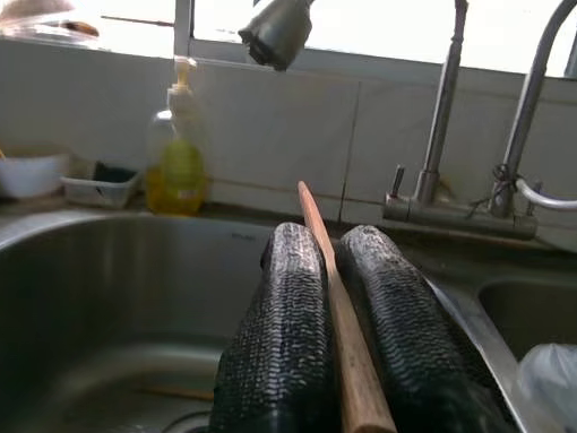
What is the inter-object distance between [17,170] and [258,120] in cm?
29.6

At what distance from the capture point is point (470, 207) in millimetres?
508

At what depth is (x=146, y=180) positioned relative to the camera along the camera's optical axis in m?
0.58

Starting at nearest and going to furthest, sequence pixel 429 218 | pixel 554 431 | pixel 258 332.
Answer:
pixel 258 332 < pixel 554 431 < pixel 429 218

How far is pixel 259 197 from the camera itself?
2.081ft

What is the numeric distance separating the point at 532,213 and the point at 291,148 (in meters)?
0.30

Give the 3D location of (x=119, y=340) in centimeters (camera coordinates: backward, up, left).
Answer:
(-58.4, -15.8, 21.4)

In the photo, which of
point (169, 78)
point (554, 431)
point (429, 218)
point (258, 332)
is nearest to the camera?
point (258, 332)

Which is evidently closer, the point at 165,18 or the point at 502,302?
the point at 502,302

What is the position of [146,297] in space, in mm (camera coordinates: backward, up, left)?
(-590, -104, 182)

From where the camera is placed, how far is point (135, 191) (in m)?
0.61

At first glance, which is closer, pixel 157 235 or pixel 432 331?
pixel 432 331

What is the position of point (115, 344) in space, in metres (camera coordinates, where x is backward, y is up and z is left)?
(-0.582, -0.161, 0.218)

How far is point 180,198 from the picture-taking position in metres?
0.57

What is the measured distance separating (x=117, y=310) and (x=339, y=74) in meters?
0.43

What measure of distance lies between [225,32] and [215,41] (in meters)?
0.02

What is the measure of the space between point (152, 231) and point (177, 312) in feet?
0.38

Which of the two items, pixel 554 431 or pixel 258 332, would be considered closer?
pixel 258 332

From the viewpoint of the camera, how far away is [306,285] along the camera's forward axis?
0.07m

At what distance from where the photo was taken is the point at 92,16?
85.7cm

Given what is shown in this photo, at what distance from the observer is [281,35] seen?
0.35 meters

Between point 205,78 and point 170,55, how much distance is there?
57 mm

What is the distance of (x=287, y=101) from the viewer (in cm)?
59.6
